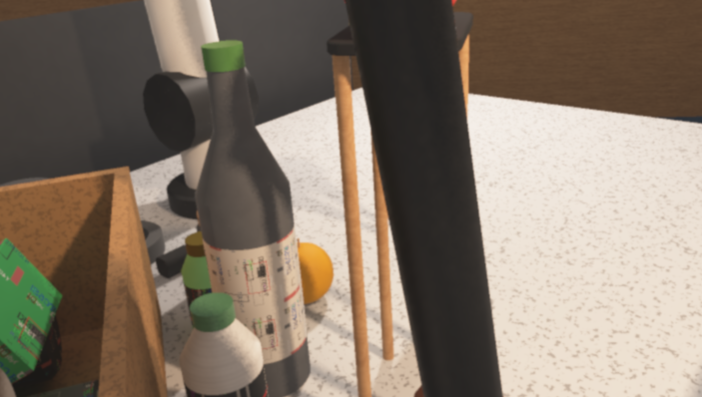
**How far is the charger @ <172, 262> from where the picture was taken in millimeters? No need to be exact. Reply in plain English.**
740 millimetres from the camera.

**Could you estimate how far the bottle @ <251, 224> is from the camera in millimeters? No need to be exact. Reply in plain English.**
Estimated at 476 millimetres.

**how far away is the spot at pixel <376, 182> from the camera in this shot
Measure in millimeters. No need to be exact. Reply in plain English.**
510 millimetres from the camera.

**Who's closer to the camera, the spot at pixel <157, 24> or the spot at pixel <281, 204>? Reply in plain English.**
I'd say the spot at pixel <281, 204>.

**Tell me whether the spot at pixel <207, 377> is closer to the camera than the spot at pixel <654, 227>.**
Yep.

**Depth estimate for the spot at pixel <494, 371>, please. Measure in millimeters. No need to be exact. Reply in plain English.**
That's 320 millimetres.

